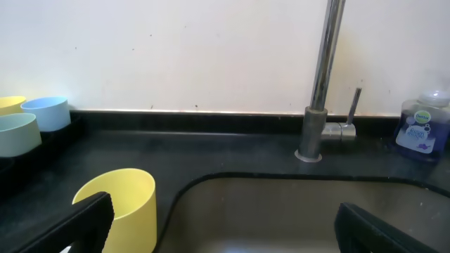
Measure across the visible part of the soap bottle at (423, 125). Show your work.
Actual size ~ 12.9 cm
Edge pixels: (415, 159), (433, 90)
Size in the image = sqrt((433 - 415)**2 + (159 - 90)**2) = 71 px
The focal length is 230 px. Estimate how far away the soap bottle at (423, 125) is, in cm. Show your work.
Distance = focal length * actual size / size in the image = 230 * 12.9 / 71 = 41.8 cm
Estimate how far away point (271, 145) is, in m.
0.467
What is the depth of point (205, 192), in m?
0.374
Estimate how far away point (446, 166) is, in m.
0.406
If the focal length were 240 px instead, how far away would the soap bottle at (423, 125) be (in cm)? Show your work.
Distance = focal length * actual size / size in the image = 240 * 12.9 / 71 = 43.6 cm
